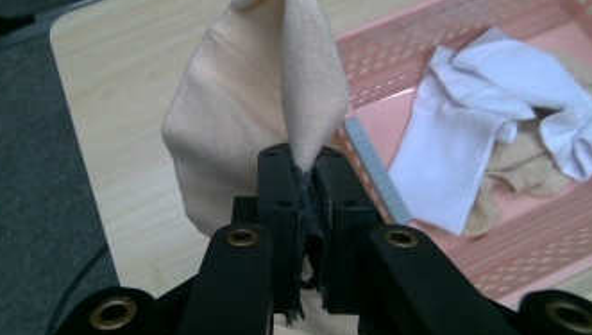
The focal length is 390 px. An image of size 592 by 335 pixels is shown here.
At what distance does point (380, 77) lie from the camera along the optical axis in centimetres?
36.7

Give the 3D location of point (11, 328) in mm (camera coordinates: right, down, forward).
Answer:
(-655, 372, 844)

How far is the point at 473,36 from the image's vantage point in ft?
1.254

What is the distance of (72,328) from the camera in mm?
53

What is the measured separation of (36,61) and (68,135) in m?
0.271

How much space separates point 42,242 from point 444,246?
947 millimetres

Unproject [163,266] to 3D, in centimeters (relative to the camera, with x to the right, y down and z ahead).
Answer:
(-11.0, 8.1, 31.4)

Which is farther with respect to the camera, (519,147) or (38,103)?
(38,103)

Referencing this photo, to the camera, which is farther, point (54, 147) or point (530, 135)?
point (54, 147)

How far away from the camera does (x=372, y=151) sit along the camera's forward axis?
0.263 meters

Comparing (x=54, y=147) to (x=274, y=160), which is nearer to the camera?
(x=274, y=160)

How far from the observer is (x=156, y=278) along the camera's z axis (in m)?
0.311

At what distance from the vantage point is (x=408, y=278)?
0.208 feet

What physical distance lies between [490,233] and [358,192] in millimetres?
288

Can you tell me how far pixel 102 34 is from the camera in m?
0.379

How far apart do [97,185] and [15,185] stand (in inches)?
32.36

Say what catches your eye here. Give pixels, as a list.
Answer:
- cuff [263,95]

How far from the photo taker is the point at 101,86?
36.1 centimetres
